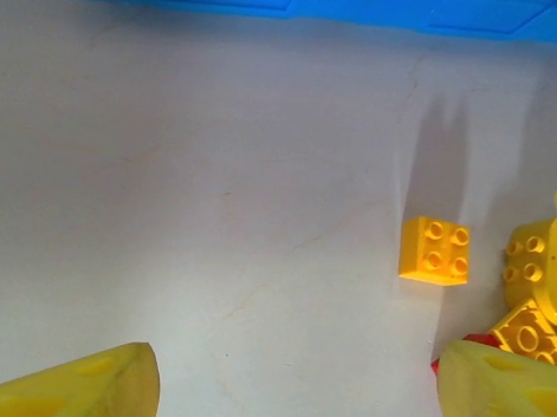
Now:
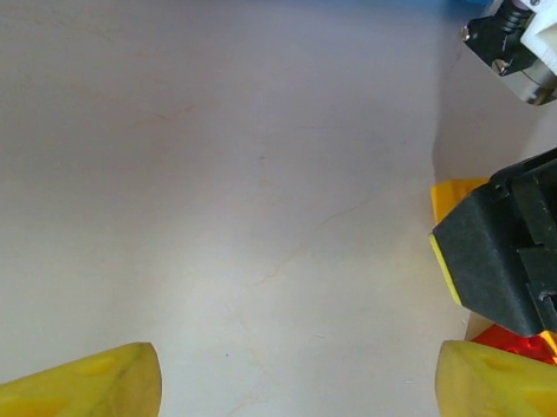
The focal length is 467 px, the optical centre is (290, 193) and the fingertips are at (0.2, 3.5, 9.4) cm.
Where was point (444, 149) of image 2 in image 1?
[406, 175]
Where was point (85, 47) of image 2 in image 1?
[50, 96]
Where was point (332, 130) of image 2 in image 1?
[298, 162]
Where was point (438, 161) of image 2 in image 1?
[401, 186]
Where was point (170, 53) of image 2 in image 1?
[134, 97]
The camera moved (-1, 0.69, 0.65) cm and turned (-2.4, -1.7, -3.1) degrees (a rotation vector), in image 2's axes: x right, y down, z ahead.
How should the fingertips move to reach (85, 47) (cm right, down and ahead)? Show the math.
Same point in image 1: (50, 96)
Lens distortion: small
Corrected for the turn = (50, 96) rotated by (2.4, 1.7, 3.1) degrees = (71, 65)
Parallax in y = 65 − 47 = 18 px
Pixels from centre = 65 − 193 = -128 px
Depth = (focal length × move down − pixels from centre × move ahead) / parallax = (467 × 0.69 − (-128) × 0.65) / 18 = (322.23 − (-83.2)) / 18 = 405.43 / 18 = 22.5 cm
Right of the camera = (x − centre x) × depth / focal length = (85 − 290) × 22.5 / 467 = -9.9 cm
Down from the camera = (y − centre y) × depth / focal length = (47 − 193) × 22.5 / 467 = -7.0 cm
From the fingertips = (right, down, depth) − fingertips = (-9.9, -7.0, 22.5) − (0.2, 3.5, 9.4) = (-10.1, -10.5, 13.1) cm
Would closing now pinch that exact spot? no
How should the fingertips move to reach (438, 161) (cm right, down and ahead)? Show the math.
Same point in image 1: (401, 186)
Lens distortion: small
Corrected for the turn = (401, 186) rotated by (2.4, 1.7, 3.1) degrees = (417, 173)
Parallax in x = 417 − 438 = -21 px
Pixels from centre = 417 − 290 = 127 px
Depth = (focal length × move right − pixels from centre × move ahead) / parallax = (467 × (-1) − 127 × 0.65) / (-21) = (-467 − 82.55) / (-21) = -549.55 / (-21) = 26.2 cm
Right of the camera = (x − centre x) × depth / focal length = (438 − 290) × 26.2 / 467 = 8.3 cm
Down from the camera = (y − centre y) × depth / focal length = (161 − 193) × 26.2 / 467 = -1.8 cm
From the fingertips = (right, down, depth) − fingertips = (8.3, -1.8, 26.2) − (0.2, 3.5, 9.4) = (8.1, -5.3, 16.8) cm
Would closing now pinch that exact spot? no
